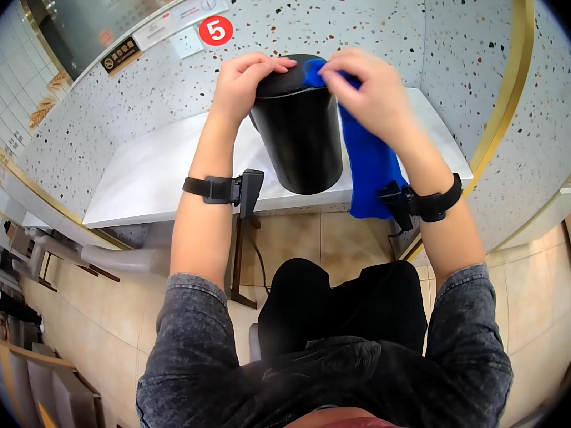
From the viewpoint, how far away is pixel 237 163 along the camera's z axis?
478mm

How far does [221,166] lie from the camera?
271mm

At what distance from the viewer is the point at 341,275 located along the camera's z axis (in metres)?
1.101

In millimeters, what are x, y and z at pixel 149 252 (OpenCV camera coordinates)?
(-367, 107, 508)

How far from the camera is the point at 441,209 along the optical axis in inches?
8.50

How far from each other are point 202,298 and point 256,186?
0.171 metres

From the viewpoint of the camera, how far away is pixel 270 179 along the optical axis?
0.464 m

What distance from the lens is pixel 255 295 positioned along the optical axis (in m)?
1.221

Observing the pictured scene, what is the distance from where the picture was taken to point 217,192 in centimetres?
27.2

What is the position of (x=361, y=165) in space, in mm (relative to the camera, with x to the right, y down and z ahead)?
(116, -72, 312)

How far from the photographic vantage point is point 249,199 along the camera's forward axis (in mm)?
310

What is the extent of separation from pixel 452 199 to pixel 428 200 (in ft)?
0.104

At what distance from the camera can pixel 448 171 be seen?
0.685 feet

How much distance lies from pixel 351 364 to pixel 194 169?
436mm

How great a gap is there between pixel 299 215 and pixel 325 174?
935mm

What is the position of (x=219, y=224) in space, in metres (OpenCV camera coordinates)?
(-0.088, 0.015, 0.287)

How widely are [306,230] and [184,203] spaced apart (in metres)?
1.046
